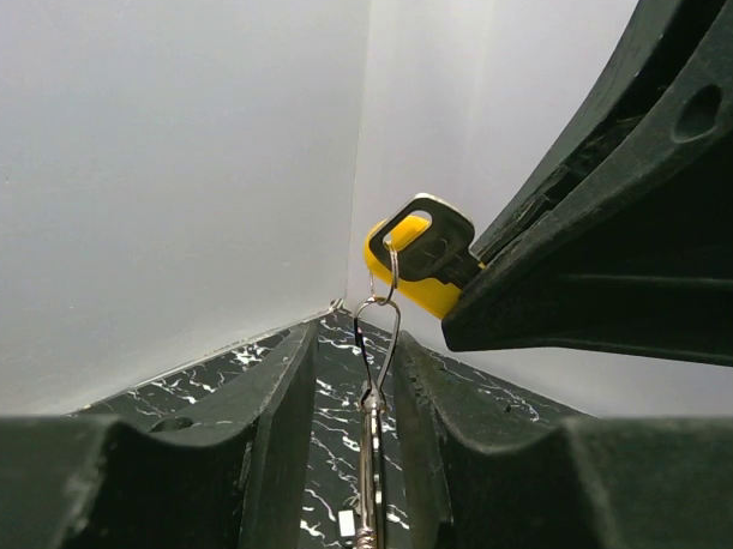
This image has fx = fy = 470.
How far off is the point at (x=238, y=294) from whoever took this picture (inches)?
31in
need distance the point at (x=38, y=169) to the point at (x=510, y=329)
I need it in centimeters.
60cm
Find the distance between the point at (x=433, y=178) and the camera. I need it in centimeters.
81cm
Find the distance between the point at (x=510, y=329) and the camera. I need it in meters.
0.12m
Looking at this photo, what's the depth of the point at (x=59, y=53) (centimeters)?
52cm
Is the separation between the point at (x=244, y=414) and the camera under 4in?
yes
